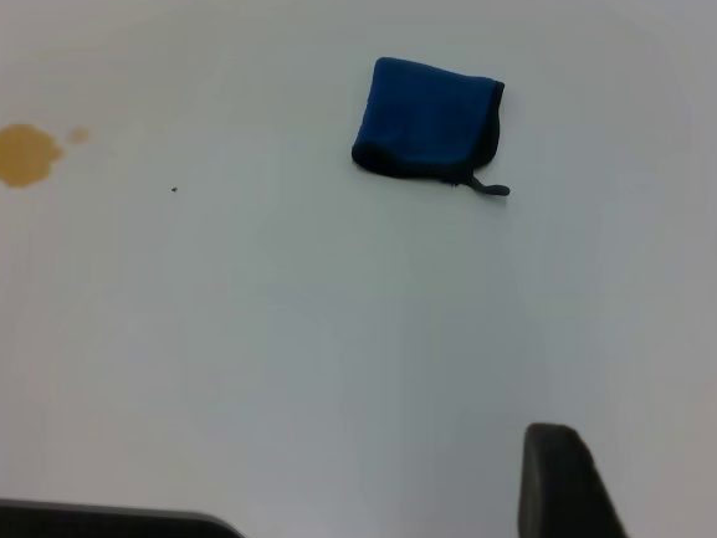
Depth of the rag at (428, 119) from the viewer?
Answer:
Its depth is about 0.614 m.
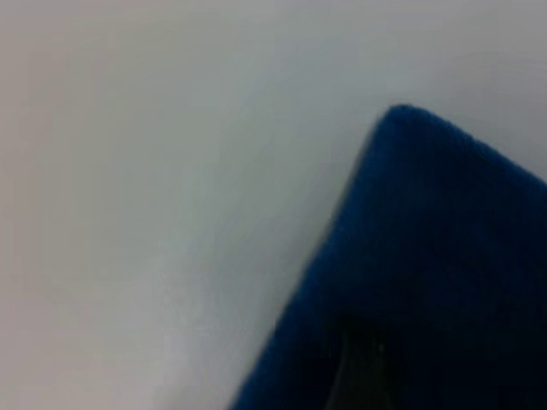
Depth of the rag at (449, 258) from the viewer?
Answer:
Its depth is about 0.136 m.
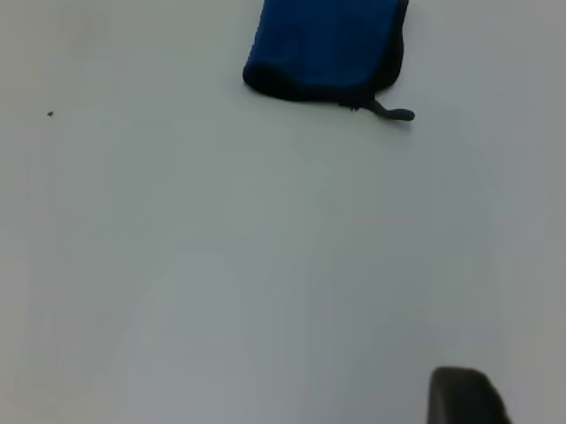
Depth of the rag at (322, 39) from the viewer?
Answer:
Its depth is about 0.613 m.
